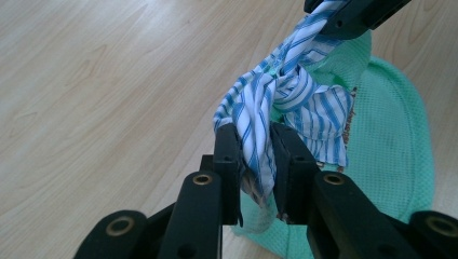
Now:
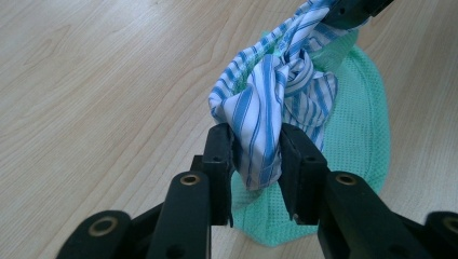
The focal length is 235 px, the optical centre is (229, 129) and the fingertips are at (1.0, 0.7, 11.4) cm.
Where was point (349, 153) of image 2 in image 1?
[388, 180]
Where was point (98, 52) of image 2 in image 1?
[134, 72]
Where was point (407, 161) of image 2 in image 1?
[452, 189]
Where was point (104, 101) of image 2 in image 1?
[142, 123]
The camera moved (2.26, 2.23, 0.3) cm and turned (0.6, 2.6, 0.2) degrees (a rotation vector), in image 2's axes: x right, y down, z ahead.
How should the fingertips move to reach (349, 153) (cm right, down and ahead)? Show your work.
In image 1: (388, 180)
Lens distortion: small
With the camera's turn undone = (388, 180) rotated by (-0.6, -2.6, -0.2) degrees = (373, 181)
Parallax in y = 181 - 153 = 28 px
Pixels from centre = 181 - 129 = 52 px
Depth = (focal length * move down - pixels from centre * move ahead) / parallax = (235 * 2.23 - 52 * 0.3) / 28 = (524.05 - 15.6) / 28 = 508.45 / 28 = 18.2 cm
Right of the camera = (x - centre x) * depth / focal length = (349 - 229) * 18.2 / 235 = 9.3 cm
Down from the camera = (y - centre y) * depth / focal length = (153 - 129) * 18.2 / 235 = 1.9 cm
Offset = (right, down, depth) - fingertips = (9.3, 1.9, 18.2) - (1.0, 0.7, 11.4) = (8.3, 1.2, 6.8) cm
Would closing now pinch that exact spot? no
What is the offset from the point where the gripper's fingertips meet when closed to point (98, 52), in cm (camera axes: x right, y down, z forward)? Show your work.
In image 1: (134, 72)
Lens distortion: small
With the camera's turn undone = (134, 72) rotated by (-0.6, -2.6, -0.2) degrees = (121, 74)
Parallax in x = 121 - 98 = 23 px
Pixels from centre = 121 - 229 = -108 px
Depth = (focal length * move right - pixels from centre * move ahead) / parallax = (235 * 2.26 - (-108) * 0.3) / 23 = (531.1 - (-32.4)) / 23 = 563.5 / 23 = 24.5 cm
Right of the camera ~ -13.7 cm
Down from the camera ~ -8.2 cm
Offset = (right, down, depth) - fingertips = (-13.7, -8.2, 24.5) - (1.0, 0.7, 11.4) = (-14.7, -8.9, 13.1) cm
Would closing now pinch that exact spot? no
